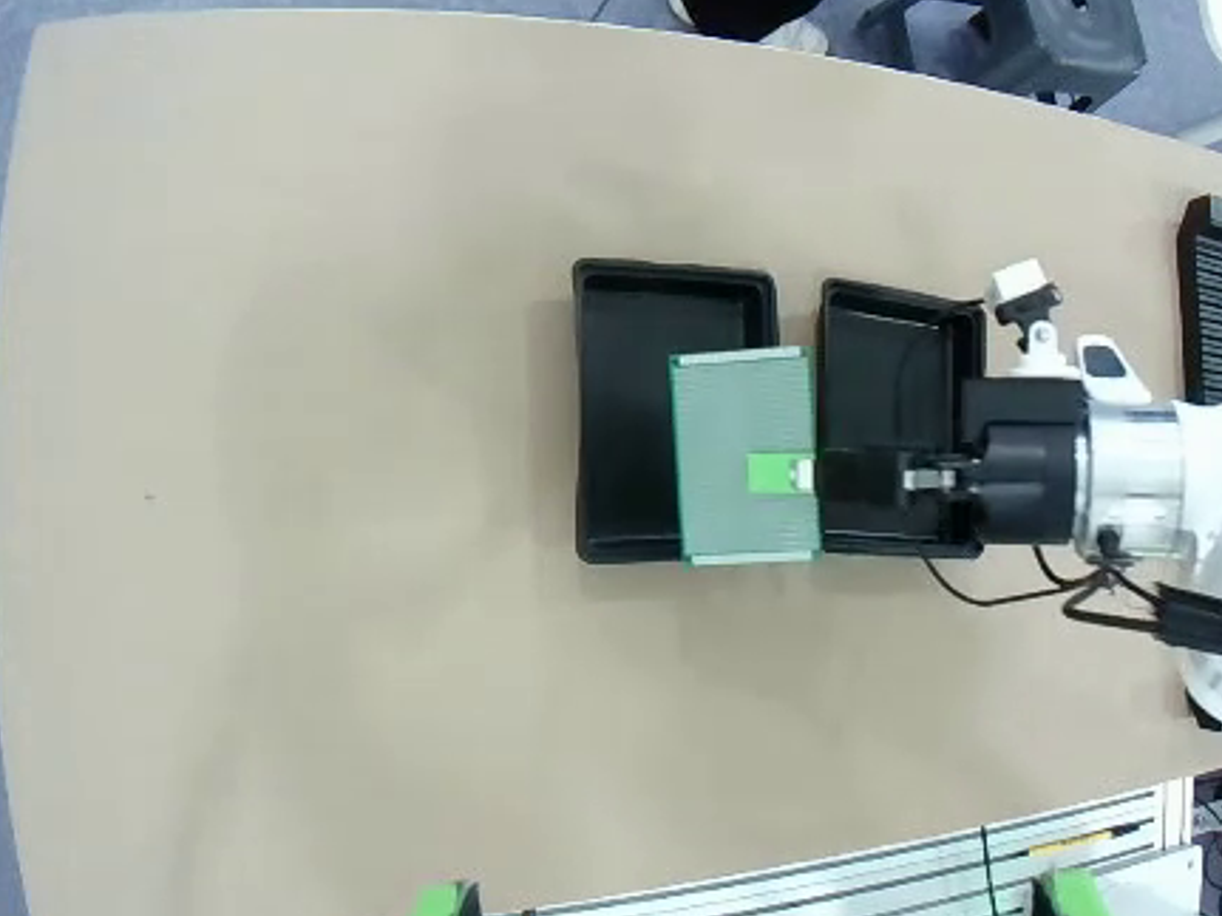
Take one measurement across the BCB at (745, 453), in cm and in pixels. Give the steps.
Physical size: about 11.8 cm
Endpoints: (739, 349), (752, 561)
Apparent size = sqrt((752 - 739)^2 + (561 - 349)^2) = 212 px
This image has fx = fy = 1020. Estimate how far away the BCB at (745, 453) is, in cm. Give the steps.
Depth = focal length * physical size / apparent size = 1020 * 11.8 / 212 = 56.8 cm
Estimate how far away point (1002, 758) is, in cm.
78.3
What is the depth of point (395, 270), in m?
0.59
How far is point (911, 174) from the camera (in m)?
0.73
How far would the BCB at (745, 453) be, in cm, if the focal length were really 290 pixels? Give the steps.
Depth = focal length * physical size / apparent size = 290 * 11.8 / 212 = 16.1 cm
